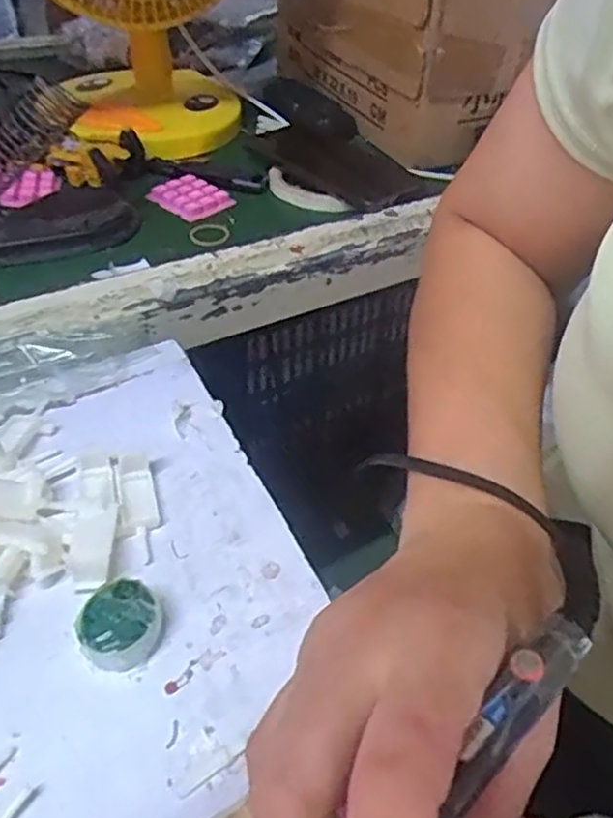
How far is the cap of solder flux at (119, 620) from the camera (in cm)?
30.2
